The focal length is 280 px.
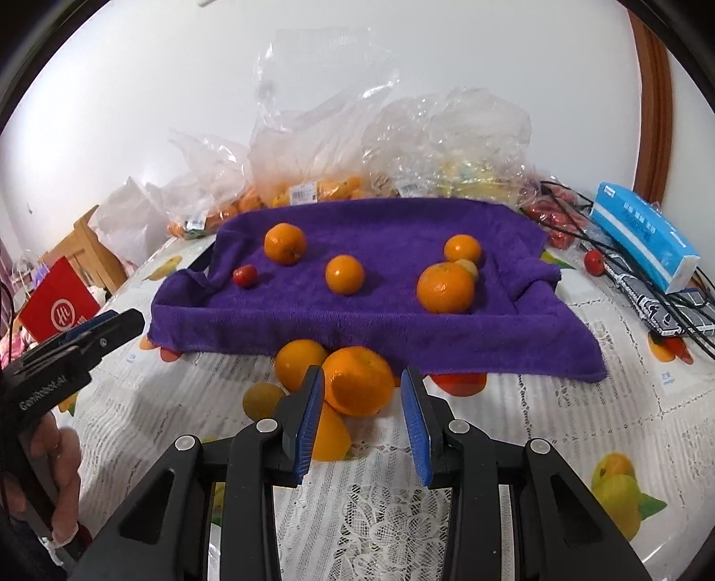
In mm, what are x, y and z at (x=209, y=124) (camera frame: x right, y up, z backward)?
(-315, 368, -410)

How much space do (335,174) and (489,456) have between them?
1.267ft

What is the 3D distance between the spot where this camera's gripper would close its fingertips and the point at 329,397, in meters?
0.024

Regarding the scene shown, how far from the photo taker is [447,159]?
0.898 ft

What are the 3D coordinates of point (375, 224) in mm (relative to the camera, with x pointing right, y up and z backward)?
(14, 95, -319)

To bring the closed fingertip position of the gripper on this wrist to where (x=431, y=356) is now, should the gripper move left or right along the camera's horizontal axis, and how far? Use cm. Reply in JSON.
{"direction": "right", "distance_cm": 4.0}

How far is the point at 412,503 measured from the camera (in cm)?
10.8

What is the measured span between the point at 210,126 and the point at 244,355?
1.670 feet

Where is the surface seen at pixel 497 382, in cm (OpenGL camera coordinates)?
(8.4, -4.9, -15.3)

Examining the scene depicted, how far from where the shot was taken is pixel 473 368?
15.8cm

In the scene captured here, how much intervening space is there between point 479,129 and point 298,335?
10.27 inches

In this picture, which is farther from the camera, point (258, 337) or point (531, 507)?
point (258, 337)

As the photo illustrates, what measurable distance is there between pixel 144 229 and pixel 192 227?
0.743 ft

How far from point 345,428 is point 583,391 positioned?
154 millimetres

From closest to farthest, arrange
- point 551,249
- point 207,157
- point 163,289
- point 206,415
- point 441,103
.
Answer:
point 206,415
point 441,103
point 163,289
point 551,249
point 207,157

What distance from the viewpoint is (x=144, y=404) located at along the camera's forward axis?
163 mm

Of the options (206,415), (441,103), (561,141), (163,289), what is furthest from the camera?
(561,141)

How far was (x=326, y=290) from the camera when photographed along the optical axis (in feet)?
0.781

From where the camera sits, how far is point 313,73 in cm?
26.4

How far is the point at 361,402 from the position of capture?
133 mm

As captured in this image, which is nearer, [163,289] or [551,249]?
[163,289]

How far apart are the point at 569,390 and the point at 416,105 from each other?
0.943 feet

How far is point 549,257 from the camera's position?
240mm

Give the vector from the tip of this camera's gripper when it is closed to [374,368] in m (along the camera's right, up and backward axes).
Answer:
(0.005, 0.003, -0.010)

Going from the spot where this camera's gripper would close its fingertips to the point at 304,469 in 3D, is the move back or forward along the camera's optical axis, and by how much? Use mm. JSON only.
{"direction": "back", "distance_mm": 60}

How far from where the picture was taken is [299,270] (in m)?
0.269

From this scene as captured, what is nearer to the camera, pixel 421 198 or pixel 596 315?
pixel 596 315
